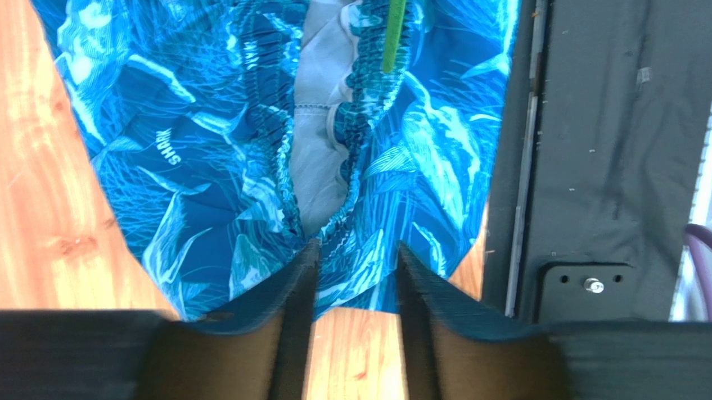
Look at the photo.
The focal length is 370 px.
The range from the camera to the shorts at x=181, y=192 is 9 inches.
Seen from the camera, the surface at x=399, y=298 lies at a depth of 5 inches.
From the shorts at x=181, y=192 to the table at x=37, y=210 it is 4 inches.
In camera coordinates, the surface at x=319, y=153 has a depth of 9 inches.
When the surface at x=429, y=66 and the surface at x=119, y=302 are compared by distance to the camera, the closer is the surface at x=429, y=66.
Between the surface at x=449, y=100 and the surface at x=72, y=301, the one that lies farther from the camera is the surface at x=72, y=301.
